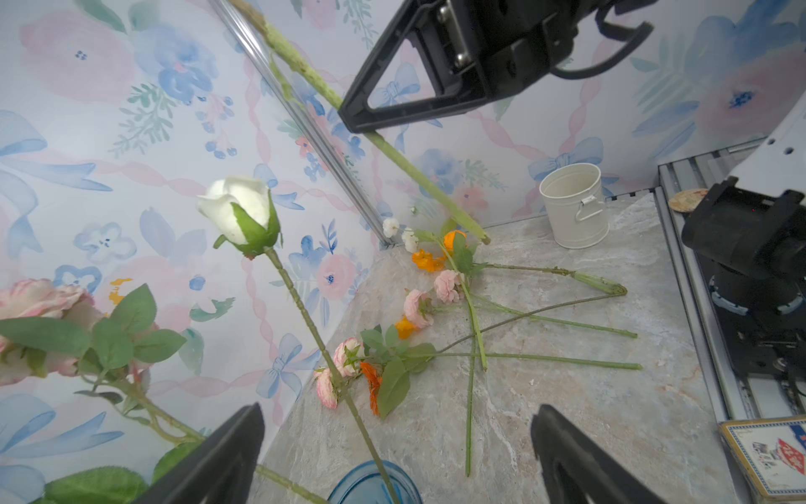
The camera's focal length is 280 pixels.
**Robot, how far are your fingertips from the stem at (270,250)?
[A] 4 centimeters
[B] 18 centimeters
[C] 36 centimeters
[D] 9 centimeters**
B

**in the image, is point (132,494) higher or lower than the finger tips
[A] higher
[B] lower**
B

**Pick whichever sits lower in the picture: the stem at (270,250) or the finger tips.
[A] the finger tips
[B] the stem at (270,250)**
A

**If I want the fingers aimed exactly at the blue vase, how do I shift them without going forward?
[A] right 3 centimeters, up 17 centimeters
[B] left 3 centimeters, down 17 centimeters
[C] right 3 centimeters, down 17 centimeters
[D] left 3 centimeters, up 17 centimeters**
B

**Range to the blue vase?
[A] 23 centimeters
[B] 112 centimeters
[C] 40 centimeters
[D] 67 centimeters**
A

